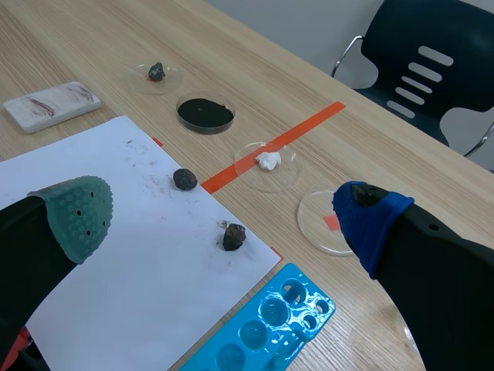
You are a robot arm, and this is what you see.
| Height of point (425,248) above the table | 0.238 meters. |
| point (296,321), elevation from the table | 0.067 meters. |
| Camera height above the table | 0.297 meters. |
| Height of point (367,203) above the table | 0.225 meters. |
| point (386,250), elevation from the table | 0.222 meters. |
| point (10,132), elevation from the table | 0.000 meters. |
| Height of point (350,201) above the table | 0.219 meters. |
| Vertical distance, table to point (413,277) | 0.229 meters. |
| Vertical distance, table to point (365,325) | 0.000 meters. |
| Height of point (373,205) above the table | 0.228 meters. |
